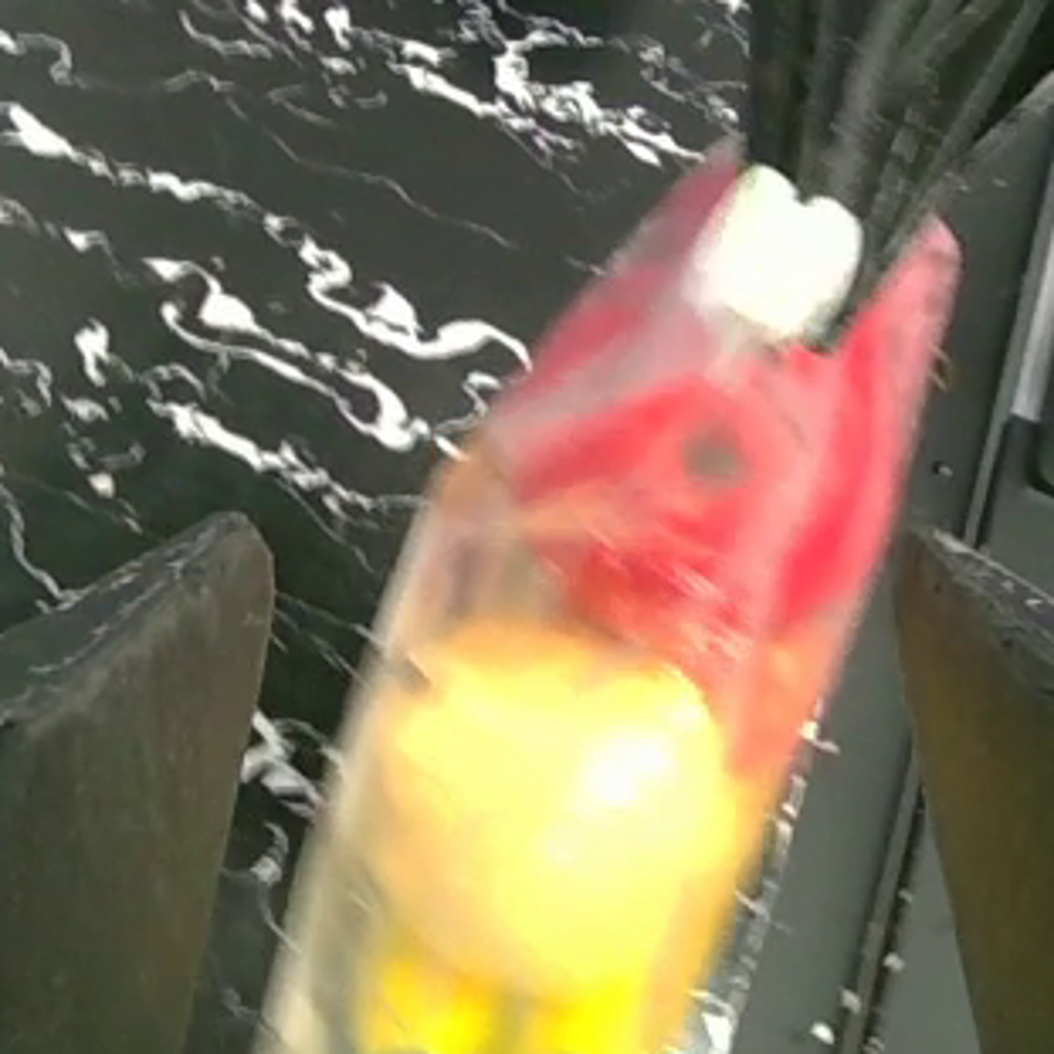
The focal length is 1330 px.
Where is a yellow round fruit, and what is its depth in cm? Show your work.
Pixel: (550, 804)
Edges: (366, 738), (709, 876)
Size in pixels = √((709 - 366)² + (876 - 738)²) = 370 px
True size ≈ 6.8 cm
Depth = focal length × true size / size in pixels = 1330 × 6.8 / 370 = 24.4 cm
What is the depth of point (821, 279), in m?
0.170
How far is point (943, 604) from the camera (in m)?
0.124
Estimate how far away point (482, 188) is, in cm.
54.3
